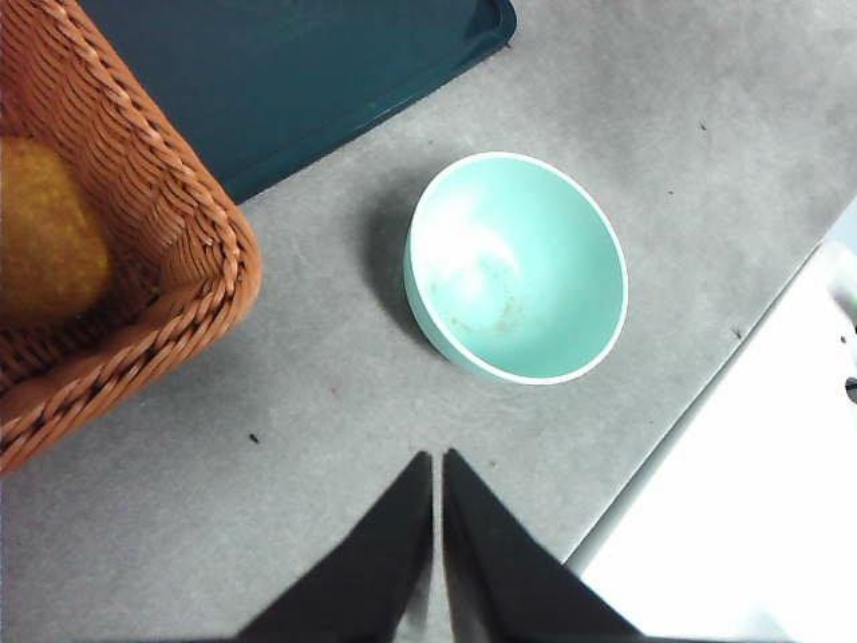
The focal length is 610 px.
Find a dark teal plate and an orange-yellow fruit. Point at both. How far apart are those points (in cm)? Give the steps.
Dark teal plate: at (265, 83), depth ≈ 32.7 cm
Orange-yellow fruit: at (55, 255), depth ≈ 22.1 cm
Offset across the image ≈ 11.3 cm
Depth offset = 32.7 - 22.1 = 10.6 cm
Total distance = √(offset across the image² + depth offset²) = √(11.3² + 10.6²) = 15.5 cm
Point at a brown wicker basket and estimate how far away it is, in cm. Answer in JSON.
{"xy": [182, 244], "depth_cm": 25.1}
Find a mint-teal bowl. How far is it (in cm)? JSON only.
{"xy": [516, 273], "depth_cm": 36.2}
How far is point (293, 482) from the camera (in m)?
0.281
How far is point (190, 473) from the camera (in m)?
0.266
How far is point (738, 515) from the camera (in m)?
0.372
